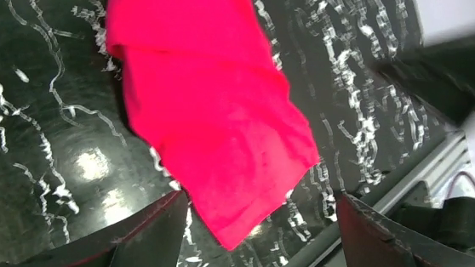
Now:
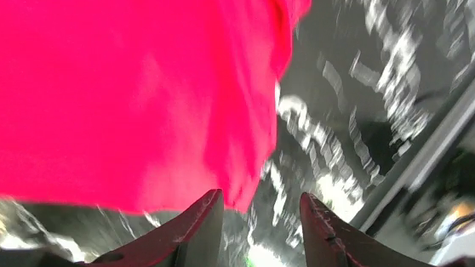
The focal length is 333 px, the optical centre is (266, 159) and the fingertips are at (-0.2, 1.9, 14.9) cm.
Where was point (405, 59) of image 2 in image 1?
[371, 132]
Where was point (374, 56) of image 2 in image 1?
[351, 123]
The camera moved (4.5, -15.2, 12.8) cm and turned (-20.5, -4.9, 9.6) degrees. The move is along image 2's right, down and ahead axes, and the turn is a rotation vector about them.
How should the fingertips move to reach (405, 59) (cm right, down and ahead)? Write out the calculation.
Same point in image 1: (371, 132)
Lens distortion: small
Corrected for the turn = (371, 132) rotated by (20.5, 4.9, -9.6) degrees = (400, -23)
Disparity in y = -23 - 59 = -82 px
Pixels from centre = -23 - 159 = -182 px
Depth = (focal length × move down - pixels from centre × move ahead) / disparity = (333 × (-15.2) - (-182) × 12.8) / (-82) = (-5061.6 - (-2329.6)) / (-82) = -2732 / (-82) = 33.3 cm
Right of the camera ≈ 14.1 cm
Down from the camera ≈ -10.1 cm
Offset = (right, down, depth) - fingertips = (14.1, -10.1, 33.3) - (-0.2, 1.9, 14.9) = (14.3, -12.0, 18.4) cm
Is that point where the fingertips would close? no
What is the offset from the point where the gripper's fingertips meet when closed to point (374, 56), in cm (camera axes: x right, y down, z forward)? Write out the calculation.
Same point in image 1: (351, 123)
Lens distortion: small
Corrected for the turn = (351, 123) rotated by (20.5, 4.9, -9.6) degrees = (375, -30)
Disparity in y = -30 - 56 = -86 px
Pixels from centre = -30 - 159 = -189 px
Depth = (focal length × move down - pixels from centre × move ahead) / disparity = (333 × (-15.2) - (-189) × 12.8) / (-86) = (-5061.6 - (-2419.2)) / (-86) = -2642.4 / (-86) = 30.7 cm
Right of the camera = (x - centre x) × depth / focal length = (374 - 266) × 30.7 / 333 = 10.0 cm
Down from the camera = (y - centre y) × depth / focal length = (56 - 159) × 30.7 / 333 = -9.5 cm
Offset = (right, down, depth) - fingertips = (10.0, -9.5, 30.7) - (-0.2, 1.9, 14.9) = (10.2, -11.4, 15.8) cm
Is that point where the fingertips would close? no
